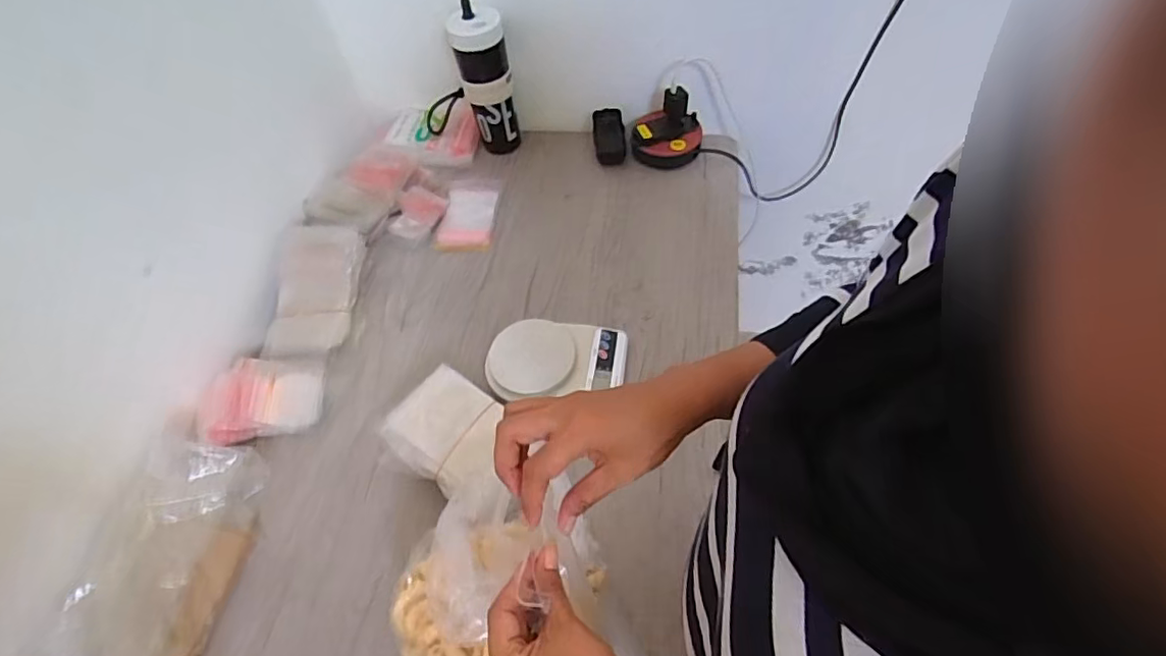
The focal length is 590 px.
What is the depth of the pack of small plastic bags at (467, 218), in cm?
97.4
